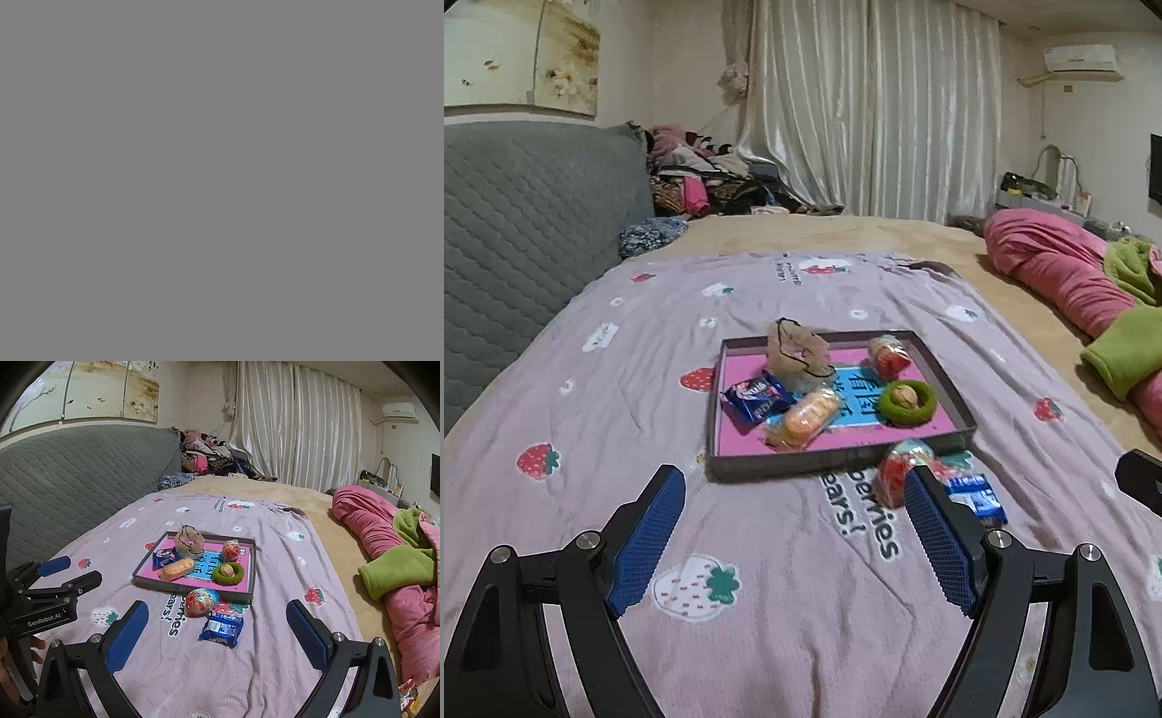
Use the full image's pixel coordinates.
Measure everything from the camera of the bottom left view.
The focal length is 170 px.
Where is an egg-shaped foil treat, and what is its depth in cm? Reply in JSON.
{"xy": [202, 602], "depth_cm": 32.0}
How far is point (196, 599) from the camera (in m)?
0.32
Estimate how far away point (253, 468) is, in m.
2.33
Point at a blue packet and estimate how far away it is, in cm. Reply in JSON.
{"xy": [164, 558], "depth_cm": 45.8}
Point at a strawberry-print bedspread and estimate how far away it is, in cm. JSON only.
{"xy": [275, 649], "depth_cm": 25.6}
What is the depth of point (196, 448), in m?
1.69
